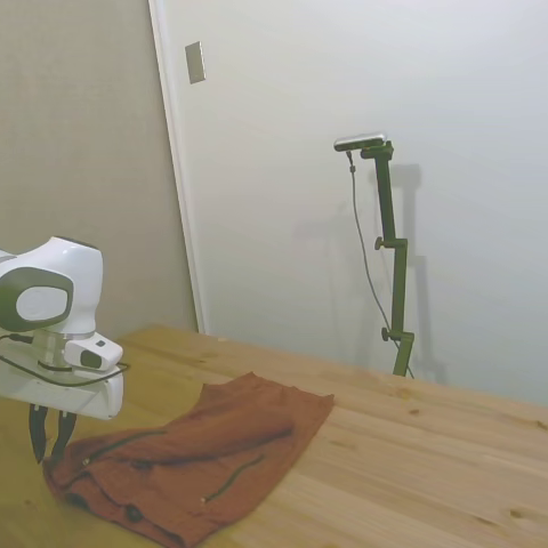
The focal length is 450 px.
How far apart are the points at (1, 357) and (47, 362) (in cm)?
8.9
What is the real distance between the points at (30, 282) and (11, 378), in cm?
20.2
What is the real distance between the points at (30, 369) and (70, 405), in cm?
8.2
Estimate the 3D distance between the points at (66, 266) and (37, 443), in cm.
28.9
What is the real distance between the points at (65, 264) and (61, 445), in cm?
28.6
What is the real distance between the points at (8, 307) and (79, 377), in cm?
16.9
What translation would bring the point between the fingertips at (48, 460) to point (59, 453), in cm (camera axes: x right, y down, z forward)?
2.1, -1.4, -0.9
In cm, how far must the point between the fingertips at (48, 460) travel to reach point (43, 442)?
3.3
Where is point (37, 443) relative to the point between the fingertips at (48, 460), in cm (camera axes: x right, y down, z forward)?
-1.3, -3.2, -1.3
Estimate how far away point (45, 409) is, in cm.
68.1
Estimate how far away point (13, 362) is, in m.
0.676
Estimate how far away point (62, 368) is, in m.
0.654
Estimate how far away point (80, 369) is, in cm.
64.9
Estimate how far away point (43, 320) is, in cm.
58.0
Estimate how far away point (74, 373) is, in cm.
66.1
